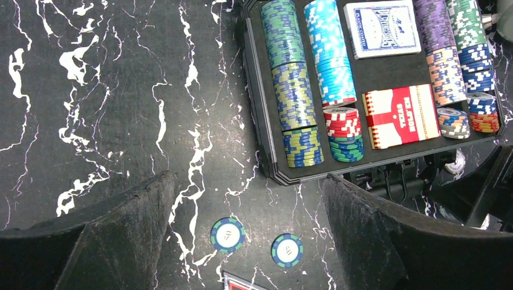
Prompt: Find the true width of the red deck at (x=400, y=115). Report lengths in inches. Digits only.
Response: 2.6

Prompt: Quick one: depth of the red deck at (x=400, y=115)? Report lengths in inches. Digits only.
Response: 11.8

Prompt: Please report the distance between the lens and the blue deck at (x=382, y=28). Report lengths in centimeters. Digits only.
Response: 30.5

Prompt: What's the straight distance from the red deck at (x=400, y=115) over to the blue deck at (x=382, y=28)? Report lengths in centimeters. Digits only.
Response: 10.4

